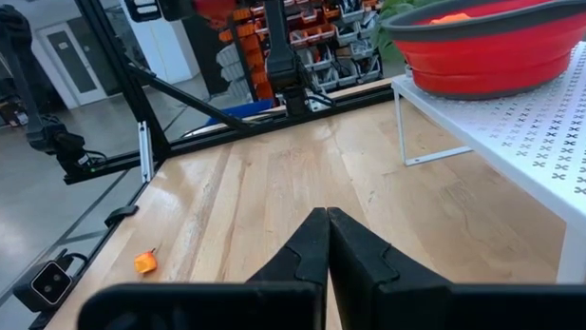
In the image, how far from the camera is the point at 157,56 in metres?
4.938

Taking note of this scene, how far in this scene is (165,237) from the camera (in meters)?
0.480

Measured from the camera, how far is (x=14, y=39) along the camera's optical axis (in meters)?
0.676

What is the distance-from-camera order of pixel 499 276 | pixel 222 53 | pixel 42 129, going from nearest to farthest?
pixel 499 276 → pixel 42 129 → pixel 222 53

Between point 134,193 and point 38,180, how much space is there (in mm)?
4077

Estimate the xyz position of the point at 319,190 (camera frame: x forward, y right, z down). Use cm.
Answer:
(48.3, 4.2, 4.0)

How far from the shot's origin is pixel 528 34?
23.5 centimetres

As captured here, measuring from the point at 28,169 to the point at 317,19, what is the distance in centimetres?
436.7

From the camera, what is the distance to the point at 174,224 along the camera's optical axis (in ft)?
1.662

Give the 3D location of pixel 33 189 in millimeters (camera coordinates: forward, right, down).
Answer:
(3473, -2948, 281)

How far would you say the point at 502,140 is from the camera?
0.229 meters

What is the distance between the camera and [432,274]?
61 mm

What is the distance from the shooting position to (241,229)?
1.463 feet

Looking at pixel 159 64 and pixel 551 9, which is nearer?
pixel 551 9

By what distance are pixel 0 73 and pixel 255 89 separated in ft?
14.696

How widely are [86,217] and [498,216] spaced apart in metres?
2.971

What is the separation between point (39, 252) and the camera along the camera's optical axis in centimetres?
224.2

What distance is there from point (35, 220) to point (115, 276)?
311.3 centimetres

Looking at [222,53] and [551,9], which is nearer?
[551,9]

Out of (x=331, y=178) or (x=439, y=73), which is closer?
(x=439, y=73)

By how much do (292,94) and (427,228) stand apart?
1.593 ft

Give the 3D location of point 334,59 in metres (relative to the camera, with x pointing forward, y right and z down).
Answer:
(2.306, 0.314, -0.791)

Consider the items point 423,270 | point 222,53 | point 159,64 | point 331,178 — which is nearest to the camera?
point 423,270
